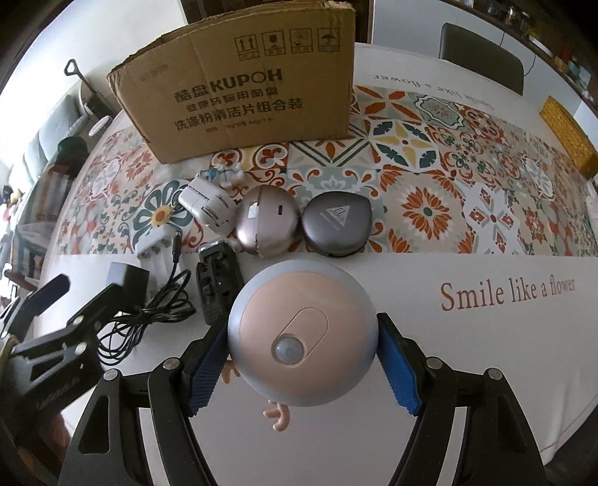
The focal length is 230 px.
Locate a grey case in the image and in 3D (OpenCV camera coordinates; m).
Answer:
(336, 222), at (0.024, -0.025, 0.164)

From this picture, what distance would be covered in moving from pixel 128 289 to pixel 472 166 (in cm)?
38.8

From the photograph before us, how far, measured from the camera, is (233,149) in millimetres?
241

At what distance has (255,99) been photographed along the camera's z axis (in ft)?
0.575

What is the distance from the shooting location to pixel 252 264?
187 millimetres

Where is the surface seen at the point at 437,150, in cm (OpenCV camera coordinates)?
(16.5, -13.1, 22.4)

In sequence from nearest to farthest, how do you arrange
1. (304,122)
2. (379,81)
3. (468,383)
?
(468,383) → (304,122) → (379,81)

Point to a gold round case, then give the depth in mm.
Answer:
(267, 220), 167 mm

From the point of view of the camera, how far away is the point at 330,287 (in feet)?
0.314

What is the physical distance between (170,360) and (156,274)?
14.2 cm

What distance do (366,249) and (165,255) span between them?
18.2 centimetres

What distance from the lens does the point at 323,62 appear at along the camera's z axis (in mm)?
141

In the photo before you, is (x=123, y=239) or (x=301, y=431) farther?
(x=123, y=239)

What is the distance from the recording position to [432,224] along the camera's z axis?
0.618 feet

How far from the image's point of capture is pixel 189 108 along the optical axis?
0.567 ft

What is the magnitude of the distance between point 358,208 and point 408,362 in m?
0.122

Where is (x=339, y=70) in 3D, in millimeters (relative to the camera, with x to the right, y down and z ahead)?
(32, -161, 148)

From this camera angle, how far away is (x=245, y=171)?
0.740 feet

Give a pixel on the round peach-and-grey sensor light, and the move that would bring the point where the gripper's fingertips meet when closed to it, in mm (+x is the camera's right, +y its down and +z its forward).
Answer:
(302, 332), offset (-1, -7, -41)

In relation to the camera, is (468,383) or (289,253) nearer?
(468,383)
